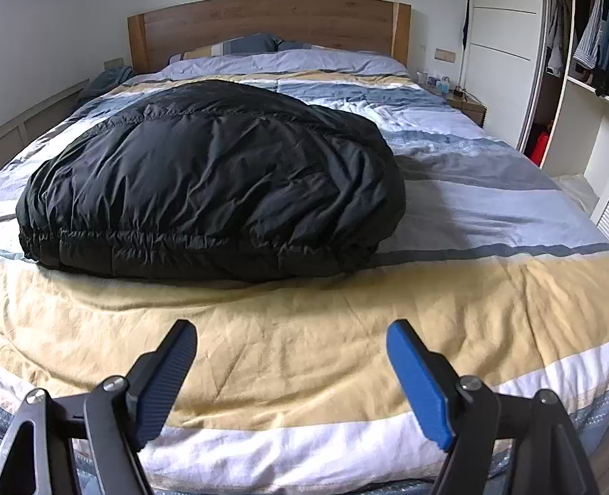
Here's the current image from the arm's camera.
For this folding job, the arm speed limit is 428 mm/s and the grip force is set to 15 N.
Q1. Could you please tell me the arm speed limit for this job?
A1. 428 mm/s

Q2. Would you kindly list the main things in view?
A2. Bed, striped bedding, black puffy jacket-like item, pillows, wooden headboard, bedside table, open wardrobe, gripper fingers

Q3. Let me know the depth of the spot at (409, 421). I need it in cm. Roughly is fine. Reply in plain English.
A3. 21 centimetres or so.

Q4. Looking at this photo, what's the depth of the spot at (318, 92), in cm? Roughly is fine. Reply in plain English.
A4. 102 centimetres, roughly.

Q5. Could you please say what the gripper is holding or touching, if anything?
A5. The gripper is open and isn't holding anything.

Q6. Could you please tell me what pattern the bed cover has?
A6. Wide stripes

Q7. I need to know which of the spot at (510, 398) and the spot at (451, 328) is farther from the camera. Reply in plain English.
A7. Probably the spot at (451, 328).

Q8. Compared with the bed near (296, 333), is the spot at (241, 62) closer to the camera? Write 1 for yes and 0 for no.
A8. 0

